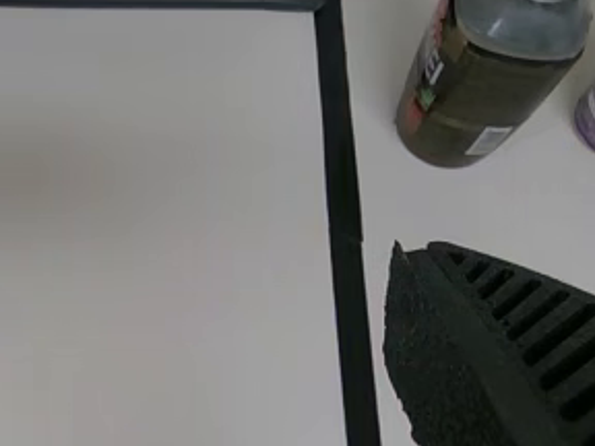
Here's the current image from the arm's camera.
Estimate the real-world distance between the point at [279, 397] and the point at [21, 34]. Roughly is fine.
0.28 m

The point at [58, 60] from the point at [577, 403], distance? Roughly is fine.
0.47 m

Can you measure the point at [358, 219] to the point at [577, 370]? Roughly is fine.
0.40 m

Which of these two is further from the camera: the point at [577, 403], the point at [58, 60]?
the point at [58, 60]

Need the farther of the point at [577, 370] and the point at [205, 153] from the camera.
the point at [205, 153]

